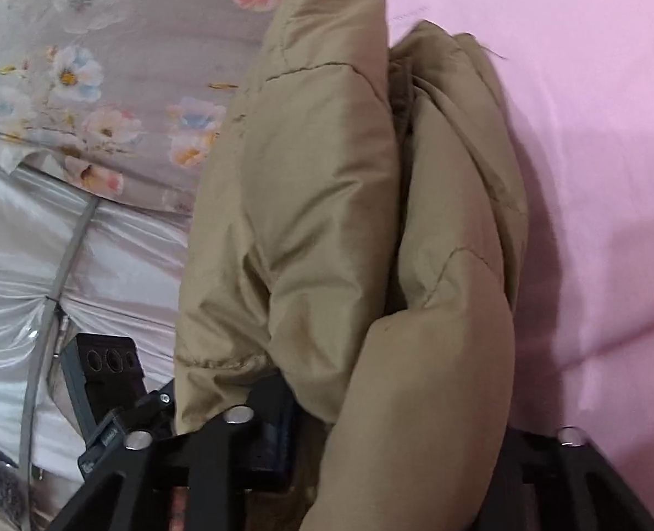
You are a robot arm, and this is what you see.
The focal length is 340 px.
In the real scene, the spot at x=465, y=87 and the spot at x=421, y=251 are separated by 0.090 m, point to point.
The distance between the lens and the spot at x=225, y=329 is 0.104 m.
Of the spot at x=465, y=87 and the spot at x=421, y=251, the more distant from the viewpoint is the spot at x=465, y=87.
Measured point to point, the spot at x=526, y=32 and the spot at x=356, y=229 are 0.159 m apart.
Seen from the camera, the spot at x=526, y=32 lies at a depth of 0.127 m.
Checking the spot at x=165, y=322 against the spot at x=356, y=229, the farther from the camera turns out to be the spot at x=165, y=322.
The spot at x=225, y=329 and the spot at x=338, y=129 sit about 0.069 m from each other.
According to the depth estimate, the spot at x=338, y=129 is 0.082 m from the camera.
